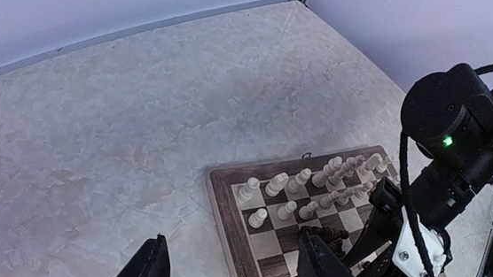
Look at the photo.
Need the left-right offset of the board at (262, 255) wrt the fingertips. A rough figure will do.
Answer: 34 millimeters right
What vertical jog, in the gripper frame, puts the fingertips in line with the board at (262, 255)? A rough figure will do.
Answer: 193 millimeters down
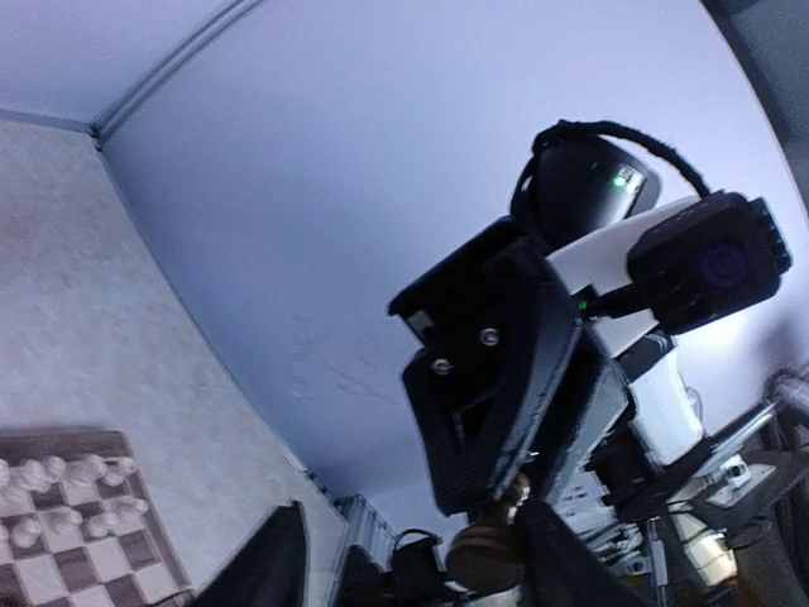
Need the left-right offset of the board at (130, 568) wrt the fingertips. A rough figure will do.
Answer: 204 millimeters left
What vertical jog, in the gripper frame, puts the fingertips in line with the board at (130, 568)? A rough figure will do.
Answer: 196 millimeters down
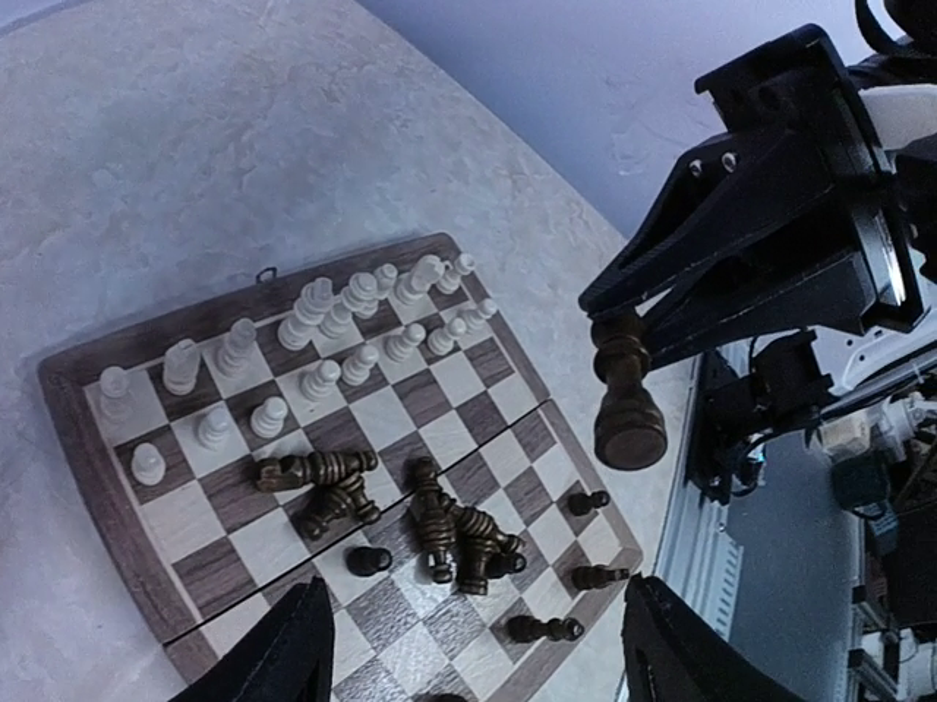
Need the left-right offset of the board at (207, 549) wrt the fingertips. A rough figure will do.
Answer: 120 millimeters left
